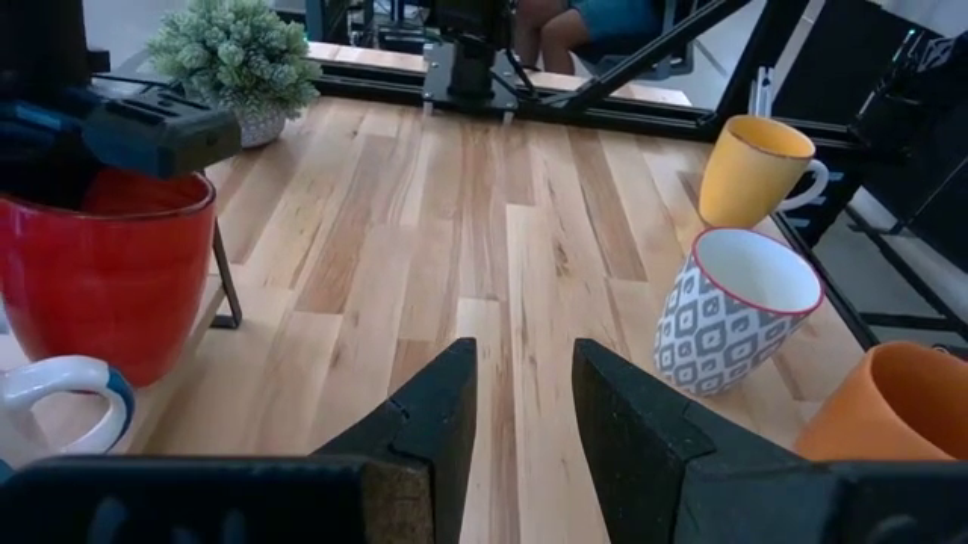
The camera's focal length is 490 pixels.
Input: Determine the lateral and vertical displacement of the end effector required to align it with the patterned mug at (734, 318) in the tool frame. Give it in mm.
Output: right: 143 millimeters / down: 73 millimeters
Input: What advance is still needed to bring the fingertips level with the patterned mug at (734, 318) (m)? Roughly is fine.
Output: 0.18 meters
